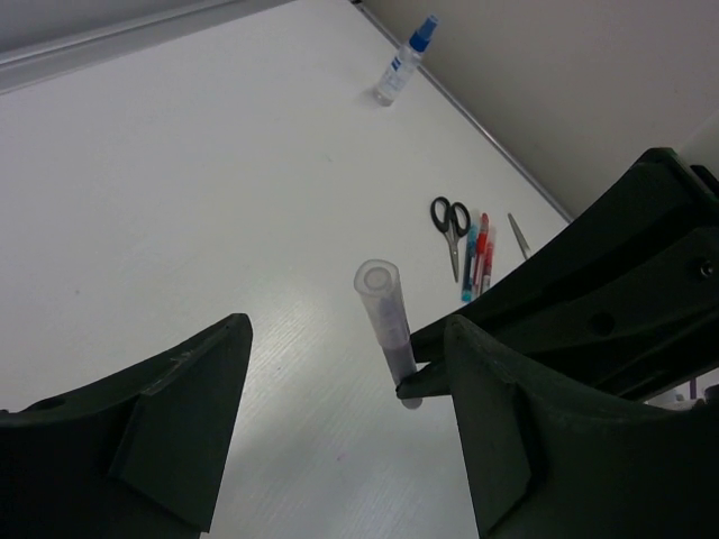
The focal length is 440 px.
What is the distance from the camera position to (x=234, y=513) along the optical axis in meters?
0.324

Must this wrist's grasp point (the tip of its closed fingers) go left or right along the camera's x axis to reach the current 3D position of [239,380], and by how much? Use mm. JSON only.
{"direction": "left", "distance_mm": 33}

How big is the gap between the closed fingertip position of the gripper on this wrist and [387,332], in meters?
0.018

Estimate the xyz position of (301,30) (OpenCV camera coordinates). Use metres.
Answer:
(-0.082, -0.329, 0.587)

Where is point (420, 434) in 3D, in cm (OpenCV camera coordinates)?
(5.6, 15.2, 42.0)

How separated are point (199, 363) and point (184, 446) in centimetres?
1.9

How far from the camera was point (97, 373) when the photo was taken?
32.0cm

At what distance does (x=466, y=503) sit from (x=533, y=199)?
1.470 ft

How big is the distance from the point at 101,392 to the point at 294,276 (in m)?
0.346

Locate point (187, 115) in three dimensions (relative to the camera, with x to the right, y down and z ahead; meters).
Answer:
(-0.180, -0.164, 0.446)

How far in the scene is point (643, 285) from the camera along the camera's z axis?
140mm

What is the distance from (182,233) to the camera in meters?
0.393

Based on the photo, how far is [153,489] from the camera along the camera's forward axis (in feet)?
0.268

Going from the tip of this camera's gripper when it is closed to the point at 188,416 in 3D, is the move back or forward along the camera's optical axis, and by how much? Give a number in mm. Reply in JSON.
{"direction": "back", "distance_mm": 52}

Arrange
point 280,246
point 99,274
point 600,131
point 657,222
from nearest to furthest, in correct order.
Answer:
point 657,222
point 99,274
point 280,246
point 600,131

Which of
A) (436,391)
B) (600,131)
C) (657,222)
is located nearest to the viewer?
(657,222)

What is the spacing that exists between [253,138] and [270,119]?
3.9 cm

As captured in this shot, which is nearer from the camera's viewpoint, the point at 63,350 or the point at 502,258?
the point at 63,350

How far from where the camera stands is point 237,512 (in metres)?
0.325

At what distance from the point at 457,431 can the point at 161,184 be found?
1.222 ft

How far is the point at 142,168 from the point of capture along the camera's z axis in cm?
40.0

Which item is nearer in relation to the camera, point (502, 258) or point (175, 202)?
point (175, 202)

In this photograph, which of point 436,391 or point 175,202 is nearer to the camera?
point 436,391

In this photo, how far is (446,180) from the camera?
0.592 meters

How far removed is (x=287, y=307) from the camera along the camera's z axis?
1.348 feet

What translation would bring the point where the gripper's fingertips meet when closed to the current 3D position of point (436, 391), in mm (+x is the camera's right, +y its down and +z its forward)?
(36, 31, 28)

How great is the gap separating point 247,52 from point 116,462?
0.551 m
